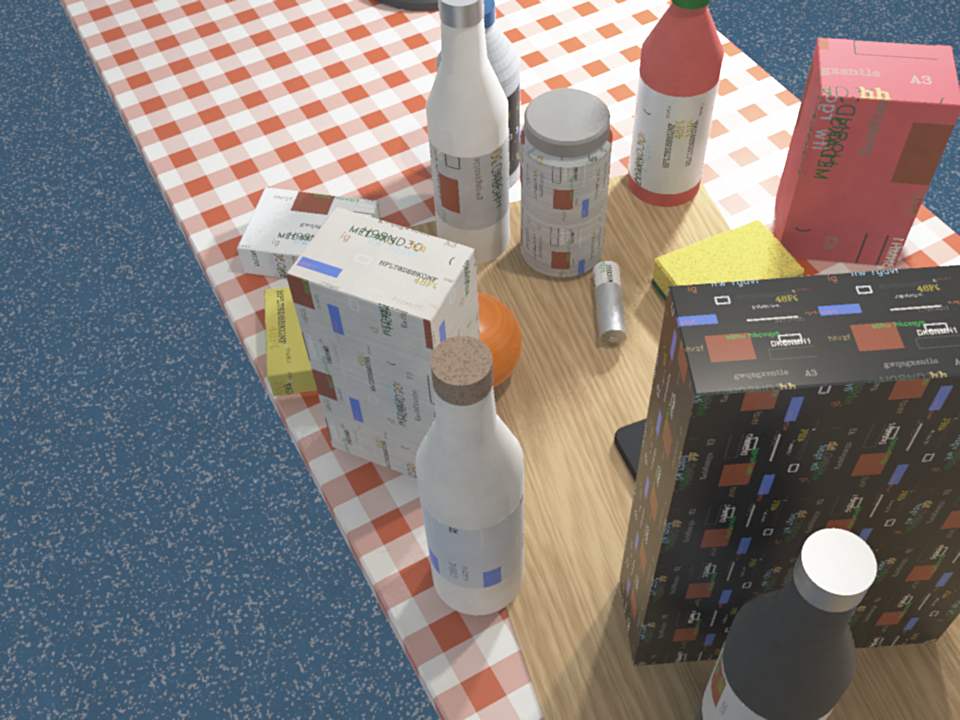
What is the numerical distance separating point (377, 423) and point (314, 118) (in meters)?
0.396

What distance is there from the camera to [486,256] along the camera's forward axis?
0.842m

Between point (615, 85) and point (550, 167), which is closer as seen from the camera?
point (550, 167)

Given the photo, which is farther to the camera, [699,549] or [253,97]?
[253,97]

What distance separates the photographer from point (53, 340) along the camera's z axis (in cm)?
200.5

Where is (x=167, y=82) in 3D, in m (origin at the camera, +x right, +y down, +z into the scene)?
(-0.303, -0.269, 1.007)

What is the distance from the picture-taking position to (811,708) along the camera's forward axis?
485mm

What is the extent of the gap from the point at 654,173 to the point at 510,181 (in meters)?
0.124

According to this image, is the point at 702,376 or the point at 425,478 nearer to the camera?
the point at 702,376

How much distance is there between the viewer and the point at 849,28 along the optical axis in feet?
8.245

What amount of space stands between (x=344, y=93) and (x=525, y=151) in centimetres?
30.7

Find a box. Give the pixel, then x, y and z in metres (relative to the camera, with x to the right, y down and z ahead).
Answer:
(380,329), at (-0.057, -0.018, 0.599)

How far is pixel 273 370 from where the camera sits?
757 mm

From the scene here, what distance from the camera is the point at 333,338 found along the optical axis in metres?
0.629

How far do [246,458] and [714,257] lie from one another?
121.0 centimetres

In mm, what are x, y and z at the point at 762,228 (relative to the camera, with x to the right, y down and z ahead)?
(223, -104, 821)

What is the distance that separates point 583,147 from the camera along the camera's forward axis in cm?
72.6

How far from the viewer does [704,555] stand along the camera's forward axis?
0.524 m
